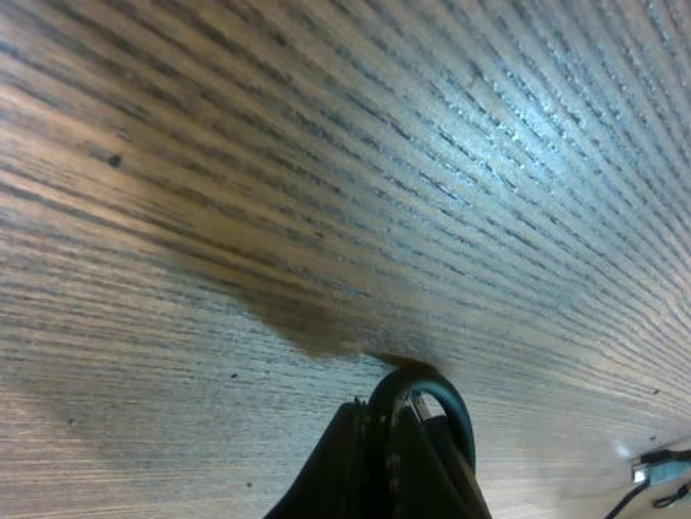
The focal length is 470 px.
Q: Which of these is closer to the viewer: point (335, 293) or point (497, 496)? Tell me briefly.
A: Point (335, 293), I think.
Q: Quick one: depth of point (315, 213)? Tell me briefly.
A: That's 6.6 cm.
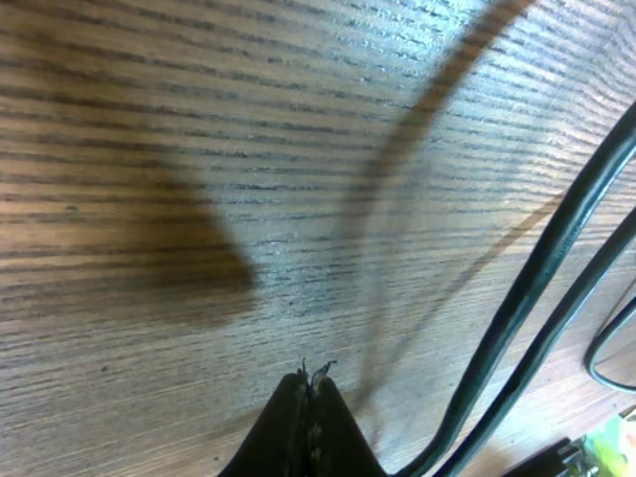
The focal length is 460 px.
Q: Which of these is closer to the viewer: point (390, 197) or point (388, 288)? Tell me briefly.
A: Point (390, 197), I think.
Q: Quick one: depth of point (264, 371)? Tell me briefly.
A: That's 11.5 cm.
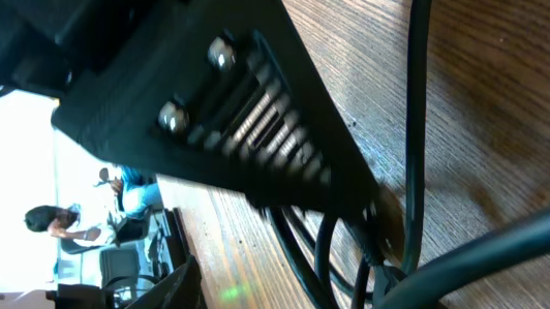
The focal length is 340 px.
Q: Which of these is closer to the viewer: point (272, 30) or point (364, 70)? Tell me briefly.
A: Point (272, 30), I think.
Q: Quick one: depth of point (39, 134)? Tell me briefly.
A: That's 229.4 cm.
